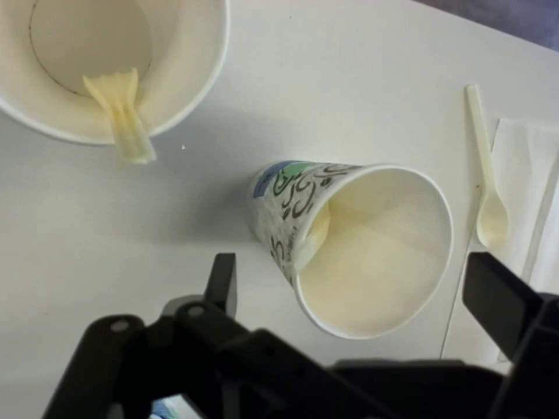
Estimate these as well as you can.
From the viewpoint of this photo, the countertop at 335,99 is 0.296 meters away.
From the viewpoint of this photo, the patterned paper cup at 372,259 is 0.246 meters away.
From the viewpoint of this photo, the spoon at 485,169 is 0.354 meters away.
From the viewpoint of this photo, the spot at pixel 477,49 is 0.330 meters away.
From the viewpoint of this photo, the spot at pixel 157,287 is 0.284 meters away.
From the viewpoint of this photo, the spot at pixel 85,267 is 0.262 meters away.
